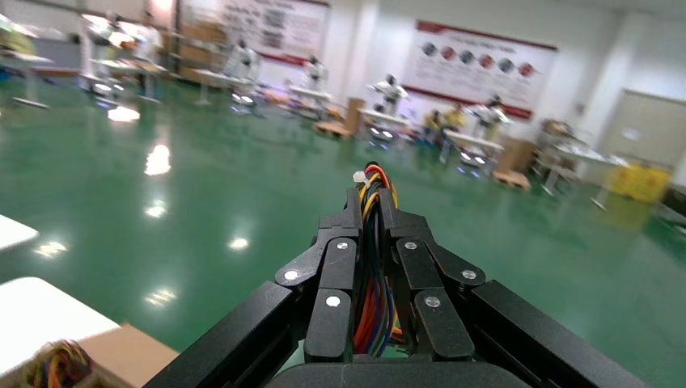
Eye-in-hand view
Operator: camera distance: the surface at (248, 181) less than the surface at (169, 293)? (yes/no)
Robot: no
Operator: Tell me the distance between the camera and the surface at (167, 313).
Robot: approximately 1.96 m
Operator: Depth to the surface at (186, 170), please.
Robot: approximately 3.84 m
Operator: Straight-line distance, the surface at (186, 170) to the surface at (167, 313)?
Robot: approximately 2.23 m
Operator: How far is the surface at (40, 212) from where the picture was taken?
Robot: approximately 2.56 m
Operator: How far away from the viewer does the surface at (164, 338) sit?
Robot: approximately 1.81 m
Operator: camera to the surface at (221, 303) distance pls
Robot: approximately 2.12 m
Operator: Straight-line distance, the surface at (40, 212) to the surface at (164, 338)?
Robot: approximately 1.62 m
